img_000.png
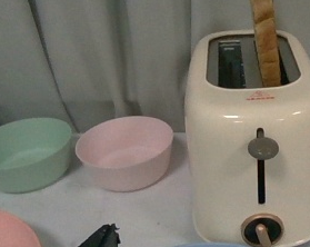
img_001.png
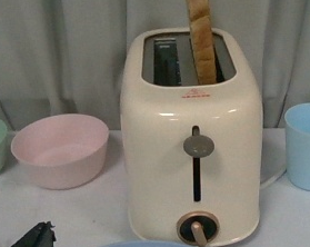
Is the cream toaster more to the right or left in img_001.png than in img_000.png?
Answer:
left
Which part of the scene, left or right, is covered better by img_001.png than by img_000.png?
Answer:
right
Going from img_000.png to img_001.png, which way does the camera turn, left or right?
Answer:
right
